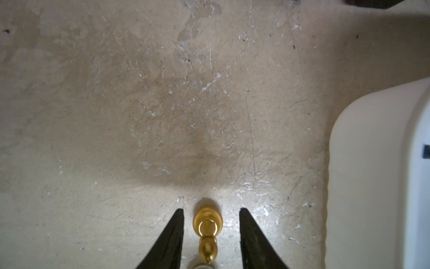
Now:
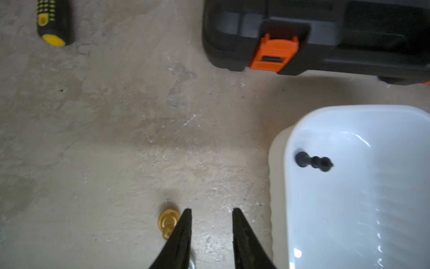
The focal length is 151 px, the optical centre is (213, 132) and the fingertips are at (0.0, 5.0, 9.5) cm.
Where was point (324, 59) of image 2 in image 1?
out of view
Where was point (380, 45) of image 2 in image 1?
out of view
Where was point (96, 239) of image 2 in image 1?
[83, 248]
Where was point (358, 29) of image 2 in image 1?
out of view
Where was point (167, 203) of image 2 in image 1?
[179, 203]
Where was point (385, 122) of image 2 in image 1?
out of view
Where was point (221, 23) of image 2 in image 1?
out of view
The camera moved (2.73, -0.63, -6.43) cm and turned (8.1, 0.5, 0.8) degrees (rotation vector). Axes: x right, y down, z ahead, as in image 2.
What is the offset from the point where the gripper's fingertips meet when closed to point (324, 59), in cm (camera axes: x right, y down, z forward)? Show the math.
In image 1: out of view, so can't triangulate
Depth ~ 15.5 cm
Right of the camera ~ 11.4 cm
Down from the camera ~ -7.0 cm
Offset = (right, down, depth) - fingertips = (11.4, -7.0, 15.5) - (0.0, 5.0, 9.5) = (11.4, -12.0, 6.0) cm
Between the fingers? no
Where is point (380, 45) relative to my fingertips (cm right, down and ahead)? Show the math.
In image 1: out of view, so can't triangulate
Depth ~ 17.1 cm
Right of the camera ~ 19.1 cm
Down from the camera ~ -9.2 cm
Offset = (right, down, depth) - fingertips = (19.1, -9.2, 17.1) - (0.0, 5.0, 9.5) = (19.1, -14.2, 7.6) cm
Between the fingers? no
